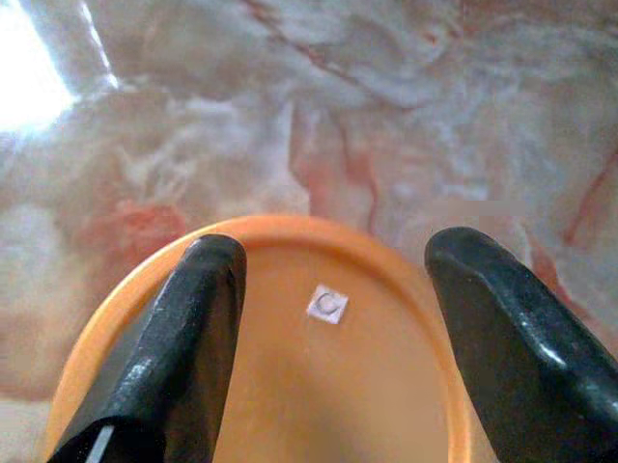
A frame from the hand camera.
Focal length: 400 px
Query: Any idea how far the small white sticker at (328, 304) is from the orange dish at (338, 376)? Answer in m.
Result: 0.025
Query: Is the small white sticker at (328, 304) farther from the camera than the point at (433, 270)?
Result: yes
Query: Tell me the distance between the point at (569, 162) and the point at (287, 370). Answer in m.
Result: 0.247
